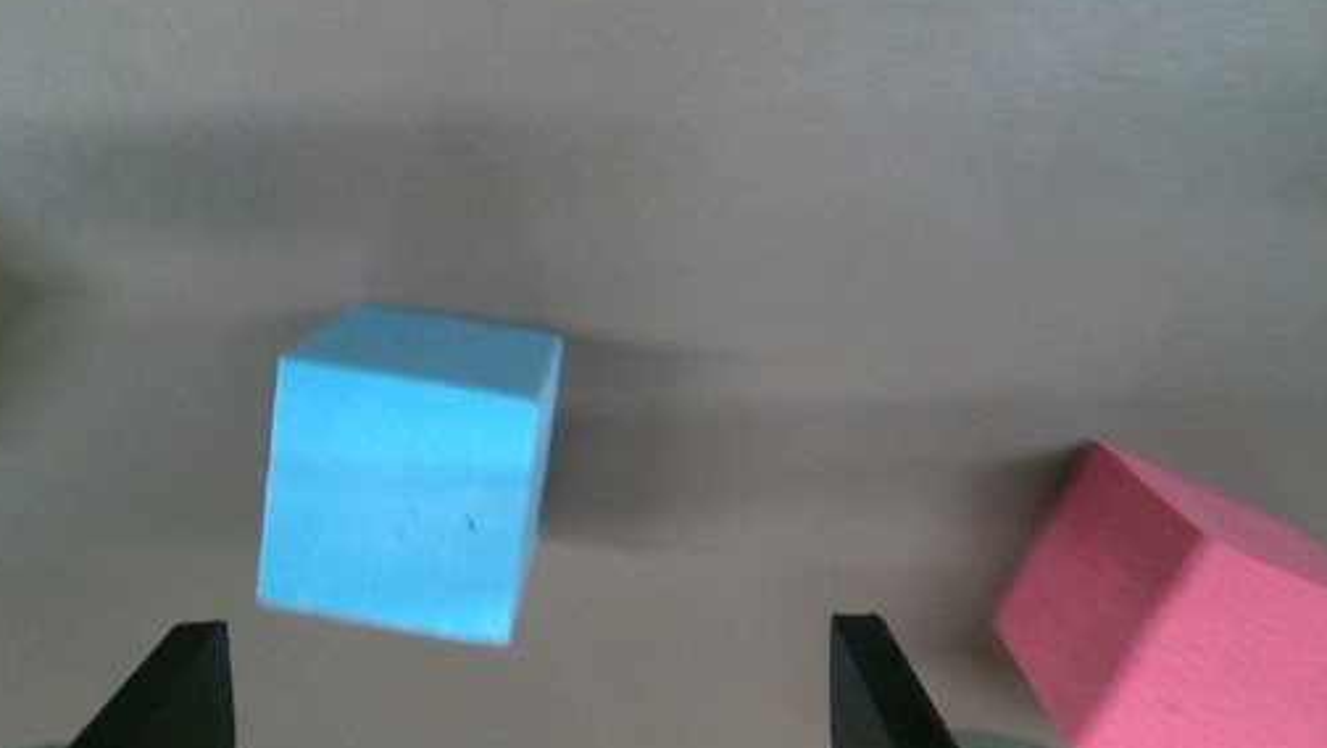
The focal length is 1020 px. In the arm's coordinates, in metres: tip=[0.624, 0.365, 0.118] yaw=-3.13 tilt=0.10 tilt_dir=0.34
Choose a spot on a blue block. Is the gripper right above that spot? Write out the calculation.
Blue block: pixel (414, 417)
Going straight down, the gripper lands at: (597, 416)
Offset right in the image ~ -0.035 m
Offset up in the image ~ 0.017 m
Image right, in the arm's axes = (cos(yaw), sin(yaw)) = (cos(-3.13), sin(-3.13)) = (-1.000, -0.012)
Image up, in the arm's axes = (-sin(yaw), cos(yaw)) = (0.012, -1.000)
Move = offset right * image right + offset up * image up = -0.035 * (-1.000, -0.012) + 0.017 * (0.012, -1.000) = (0.035, -0.017) m
Goal = tip + move = (0.624, 0.365) + (0.035, -0.017) = (0.659, 0.348) m
Distance to move = sqrt(0.035**2 + (-0.017)**2) = 0.039 m
Lined up (within 0.02 m)? 0.039 >= 0.02, so no
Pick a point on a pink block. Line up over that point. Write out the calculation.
Pink block: pixel (1204, 654)
Going straight down, the gripper lands at: (597, 416)
Offset right in the image ~ 0.139 m
Offset up in the image ~ -0.037 m
Image right, in the arm's axes = (cos(yaw), sin(yaw)) = (cos(-3.13), sin(-3.13)) = (-1.000, -0.012)
Image up, in the arm's axes = (-sin(yaw), cos(yaw)) = (0.012, -1.000)
Move = offset right * image right + offset up * image up = 0.139 * (-1.000, -0.012) + (-0.037) * (0.012, -1.000) = (-0.139, 0.035) m
Goal = tip + move = (0.624, 0.365) + (-0.139, 0.035) = (0.485, 0.400) m
Distance to move = sqrt((-0.139)**2 + 0.035**2) = 0.143 m
Lined up already (within 0.02 m)? 0.143 >= 0.02, so no
